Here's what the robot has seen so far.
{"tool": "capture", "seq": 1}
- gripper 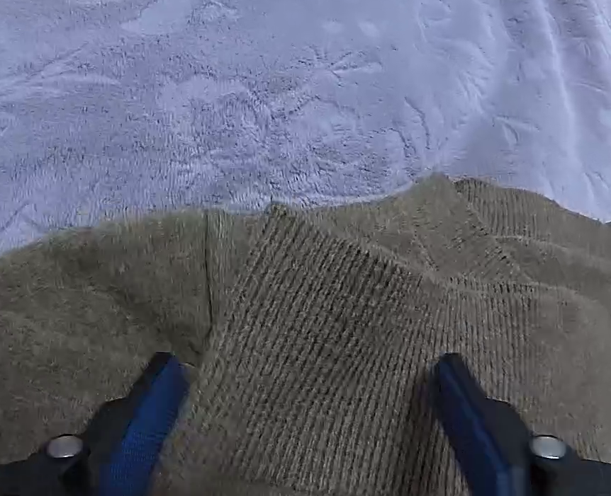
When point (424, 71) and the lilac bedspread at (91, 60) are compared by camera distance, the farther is point (424, 71).
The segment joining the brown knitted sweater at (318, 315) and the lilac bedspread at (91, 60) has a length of 12.2 cm.
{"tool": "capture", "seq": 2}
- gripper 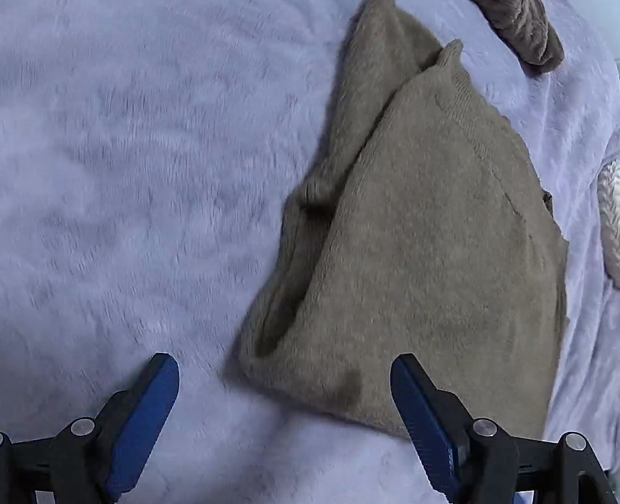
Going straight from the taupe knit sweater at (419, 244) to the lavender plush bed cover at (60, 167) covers 17.0 cm.
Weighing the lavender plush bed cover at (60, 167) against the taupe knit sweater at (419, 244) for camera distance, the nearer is the lavender plush bed cover.
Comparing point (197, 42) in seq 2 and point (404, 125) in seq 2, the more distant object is point (404, 125) in seq 2.
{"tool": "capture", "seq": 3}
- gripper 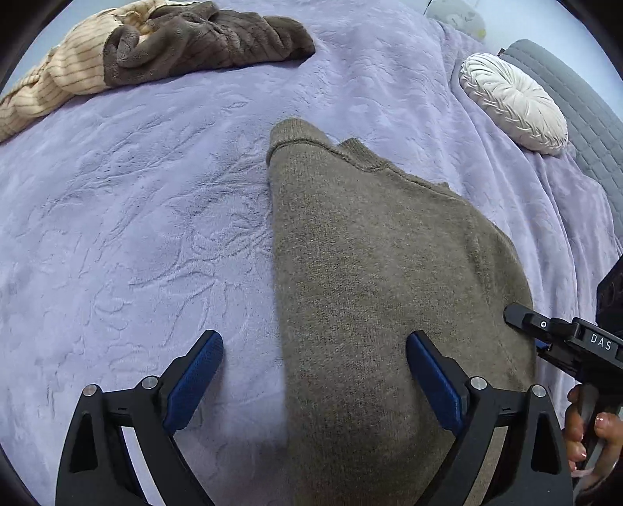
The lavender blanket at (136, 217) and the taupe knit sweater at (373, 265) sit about 15.5 cm from each other.
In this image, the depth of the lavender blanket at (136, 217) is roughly 13.0 cm.
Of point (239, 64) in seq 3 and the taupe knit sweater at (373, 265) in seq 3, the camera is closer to the taupe knit sweater at (373, 265) in seq 3.
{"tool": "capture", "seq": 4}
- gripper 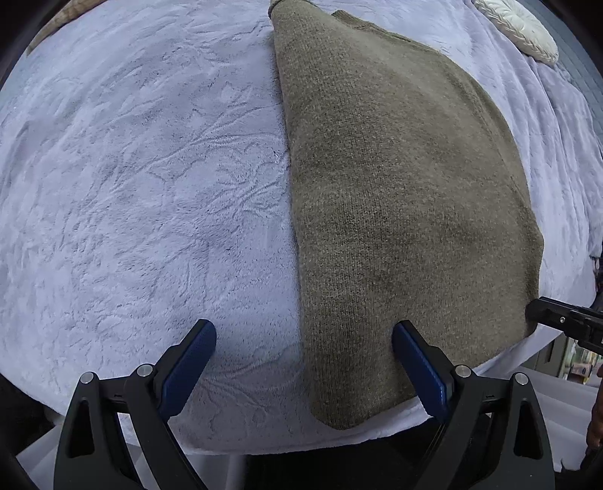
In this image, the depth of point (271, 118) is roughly 13.0 cm.
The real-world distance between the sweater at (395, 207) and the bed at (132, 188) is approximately 14.9 cm.
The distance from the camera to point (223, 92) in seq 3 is 21.4 cm.
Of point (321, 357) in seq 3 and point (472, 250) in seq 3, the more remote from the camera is point (472, 250) in seq 3.
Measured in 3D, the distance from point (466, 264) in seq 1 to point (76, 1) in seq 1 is 19.1 cm.
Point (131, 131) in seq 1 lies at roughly 13.3 cm from the camera.
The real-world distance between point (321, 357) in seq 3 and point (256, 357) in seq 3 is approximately 4.1 cm.
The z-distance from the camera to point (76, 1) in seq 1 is 14.4 cm.
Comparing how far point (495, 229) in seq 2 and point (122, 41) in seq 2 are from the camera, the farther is point (495, 229) in seq 2.
